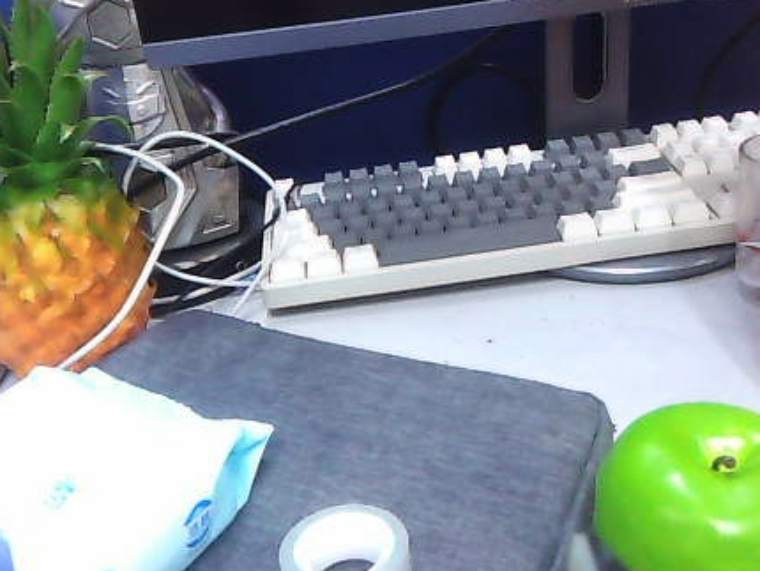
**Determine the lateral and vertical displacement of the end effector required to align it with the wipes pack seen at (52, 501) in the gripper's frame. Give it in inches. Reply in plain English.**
In the tool frame, pointing the fingers straight at the wipes pack seen at (52, 501) calls for a shift of 4.2 in to the left and 6.0 in down.

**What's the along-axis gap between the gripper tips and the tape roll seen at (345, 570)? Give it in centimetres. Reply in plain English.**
Counting only the direction the gripper points, the tape roll seen at (345, 570) is ahead of the jaw tips by 12.9 cm.

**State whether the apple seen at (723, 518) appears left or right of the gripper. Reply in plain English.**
The lateral correction needed for the apple seen at (723, 518) is to the right.

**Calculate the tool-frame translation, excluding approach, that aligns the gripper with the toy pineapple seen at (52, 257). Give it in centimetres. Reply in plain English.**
The sideways and vertical offset from the gripper's axis to the toy pineapple seen at (52, 257) is 16.1 cm to the left and 14.6 cm down.

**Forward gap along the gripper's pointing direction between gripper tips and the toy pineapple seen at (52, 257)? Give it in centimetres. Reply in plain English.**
Along the gripper's pointing direction, the toy pineapple seen at (52, 257) lies ahead of the fingertips by 30.1 cm.

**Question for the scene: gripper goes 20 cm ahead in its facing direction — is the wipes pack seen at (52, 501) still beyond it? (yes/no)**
no

